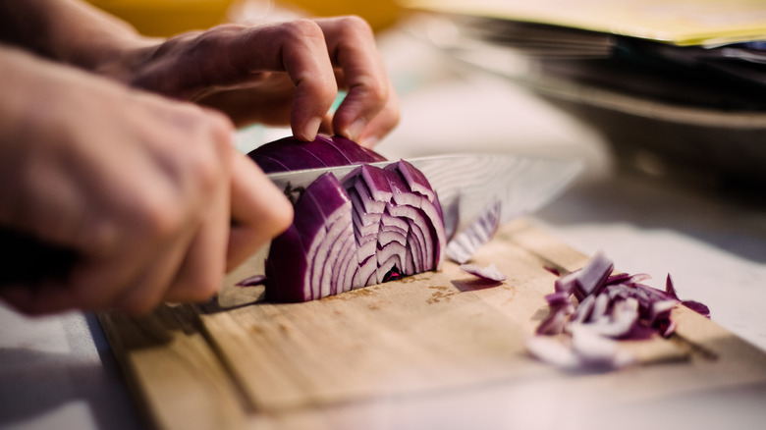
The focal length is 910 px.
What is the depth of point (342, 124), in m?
0.411
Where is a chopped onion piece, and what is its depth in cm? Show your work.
Pixel: (484, 272)
Opposite edges: (461, 266), (505, 277)
Span in the image = √((505 − 461)² + (277 − 266)²) = 45 px
True span ≈ 1.9 cm
Distance from the camera = focal length × true span / span in the image = 910 × 1.9 / 45 = 38.4 cm
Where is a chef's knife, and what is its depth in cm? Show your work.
Pixel: (471, 184)
Opposite edges: (268, 175), (569, 184)
Span in the image = √((569 − 268)² + (184 − 175)²) = 301 px
True span ≈ 14.3 cm
Distance from the camera = focal length × true span / span in the image = 910 × 14.3 / 301 = 43.2 cm
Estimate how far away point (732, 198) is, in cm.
53.9
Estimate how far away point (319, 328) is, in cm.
34.2
